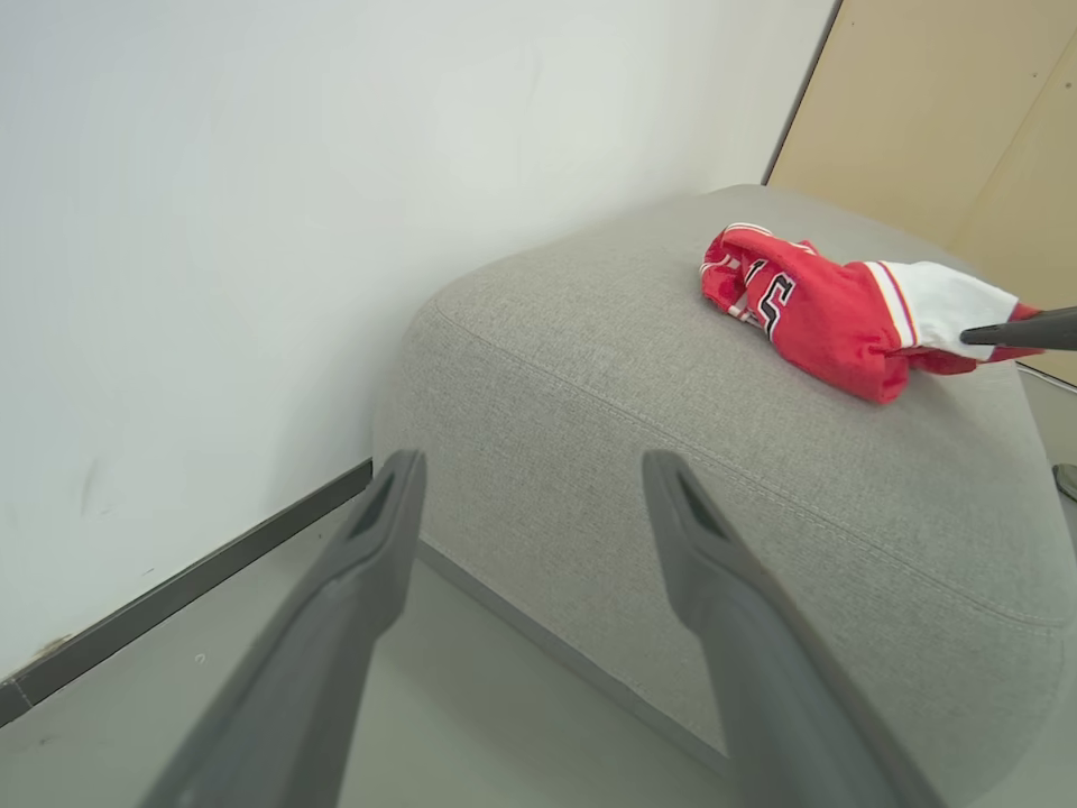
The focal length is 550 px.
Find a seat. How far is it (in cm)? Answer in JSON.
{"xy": [670, 393], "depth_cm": 39.9}
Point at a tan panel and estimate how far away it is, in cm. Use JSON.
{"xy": [1004, 111], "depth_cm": 143.2}
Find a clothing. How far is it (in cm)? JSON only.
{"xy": [826, 314], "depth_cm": 41.3}
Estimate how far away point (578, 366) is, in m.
0.416
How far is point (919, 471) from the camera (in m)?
0.371
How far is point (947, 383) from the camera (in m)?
0.475
